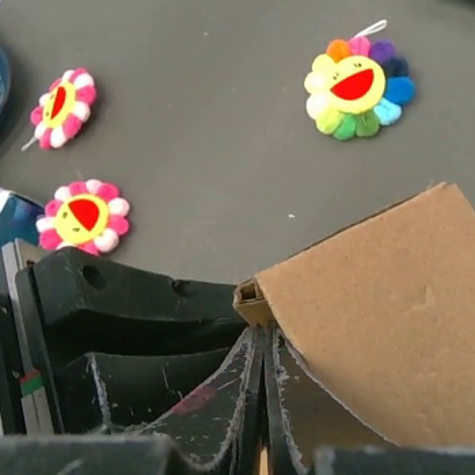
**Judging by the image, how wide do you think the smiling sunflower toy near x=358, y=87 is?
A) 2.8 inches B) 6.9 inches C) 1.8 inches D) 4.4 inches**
A

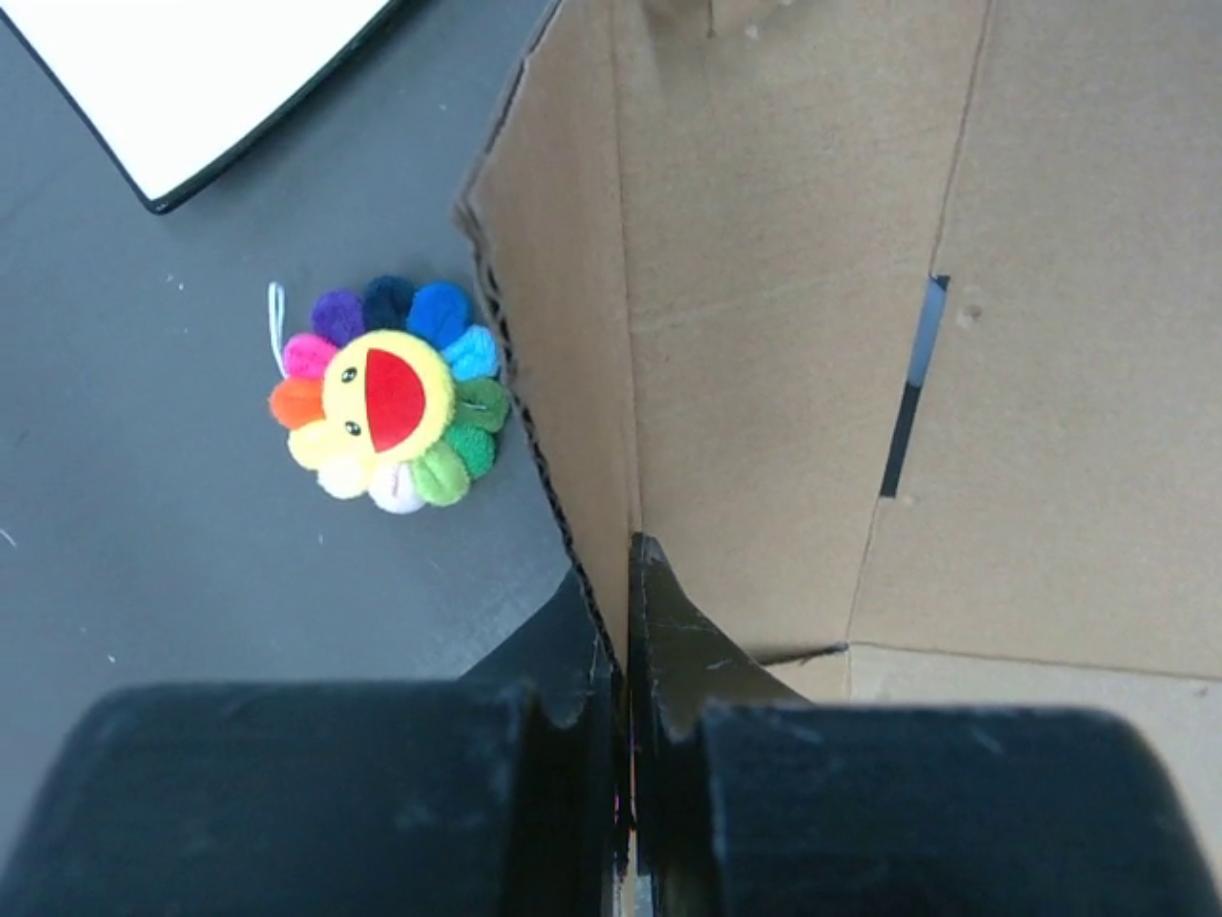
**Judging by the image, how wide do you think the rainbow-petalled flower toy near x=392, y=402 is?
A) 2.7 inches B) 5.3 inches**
A

